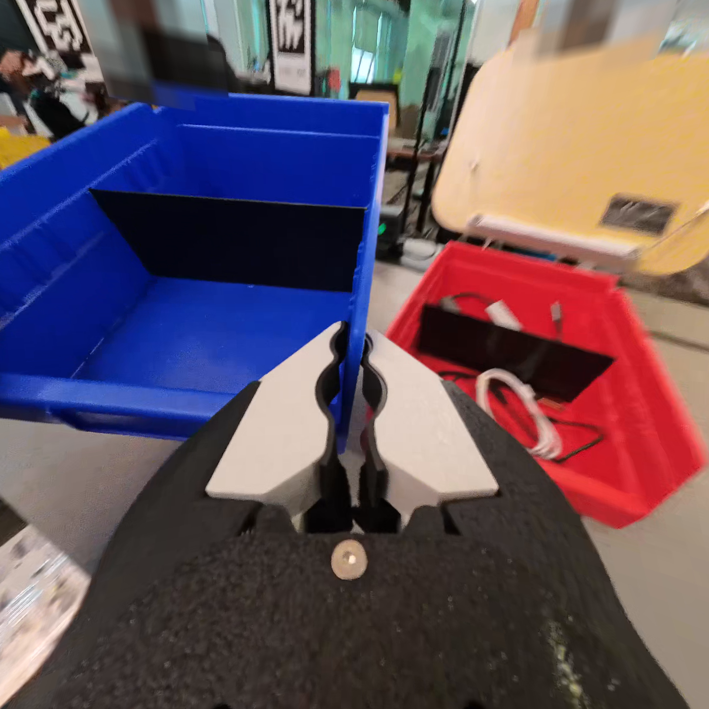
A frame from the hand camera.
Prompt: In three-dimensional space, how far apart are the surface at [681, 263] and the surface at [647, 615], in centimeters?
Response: about 38.7 centimeters

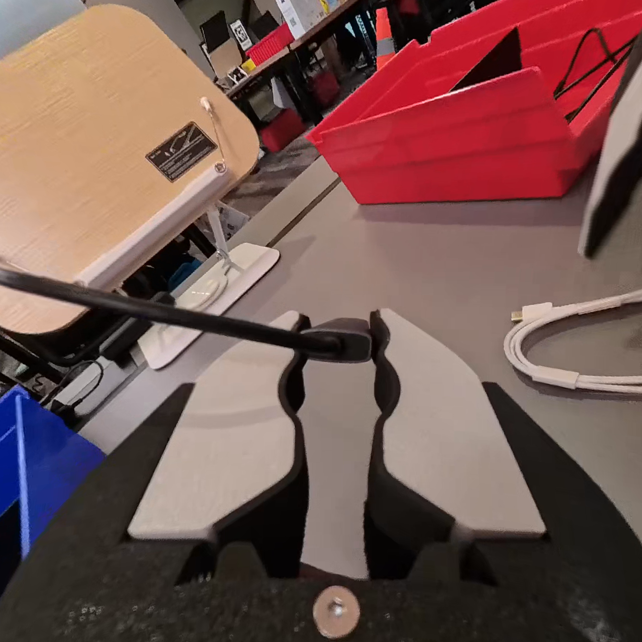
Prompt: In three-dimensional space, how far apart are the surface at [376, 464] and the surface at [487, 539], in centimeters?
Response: about 2.2 centimeters

